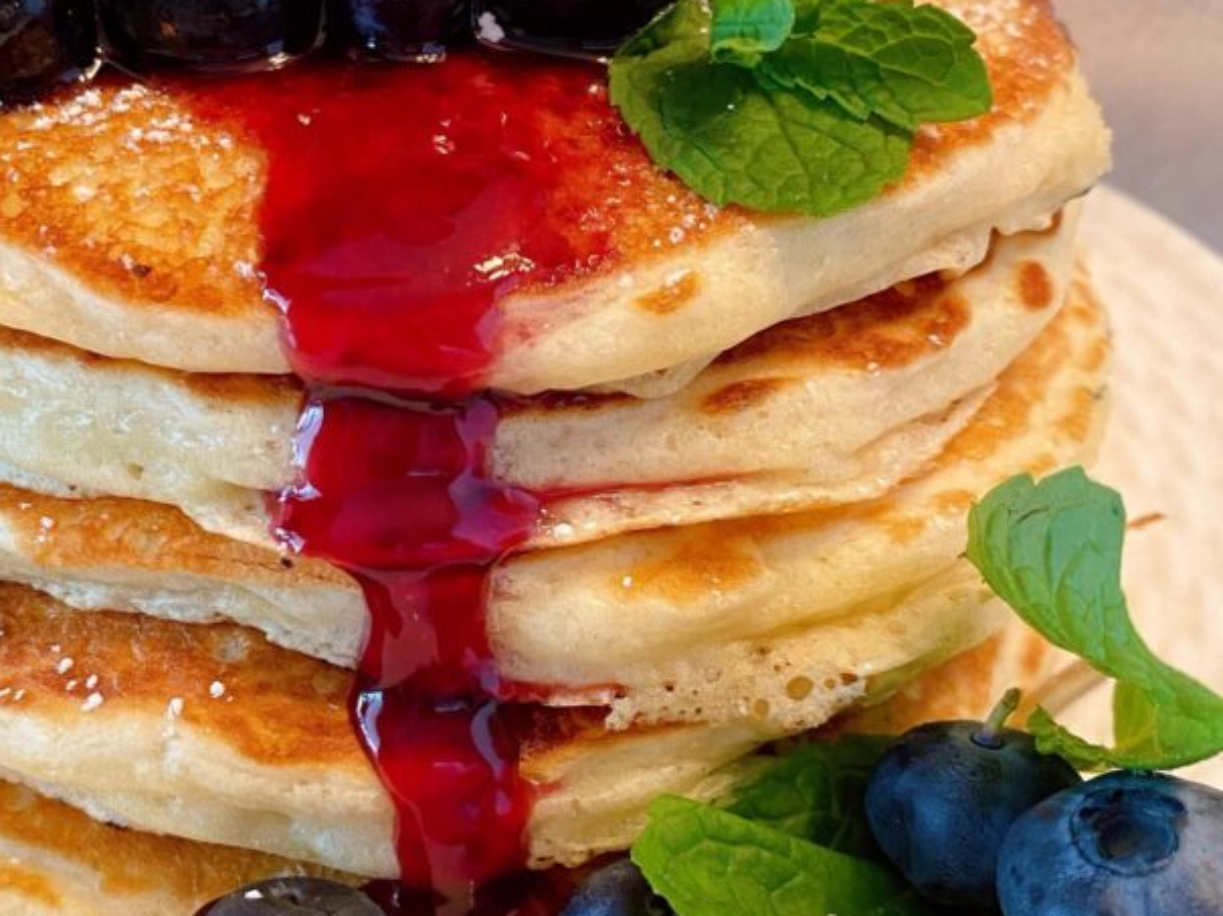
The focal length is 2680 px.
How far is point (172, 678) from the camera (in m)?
0.200
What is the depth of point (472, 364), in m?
0.185
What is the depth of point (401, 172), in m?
0.191
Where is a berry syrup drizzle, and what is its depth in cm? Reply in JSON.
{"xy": [389, 435], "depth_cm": 18.9}
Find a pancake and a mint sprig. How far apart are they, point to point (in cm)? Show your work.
Pancake: pixel (191, 197), depth ≈ 19.6 cm
Mint sprig: pixel (791, 89), depth ≈ 19.8 cm
Gap across the image ≈ 4.5 cm
Depth gap = 19.8 - 19.6 = 0.2 cm
Distance = sqrt(gap across the image^2 + depth gap^2) = sqrt(4.5^2 + 0.2^2) = 4.5 cm
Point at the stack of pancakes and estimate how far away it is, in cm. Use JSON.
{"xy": [156, 443], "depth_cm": 19.6}
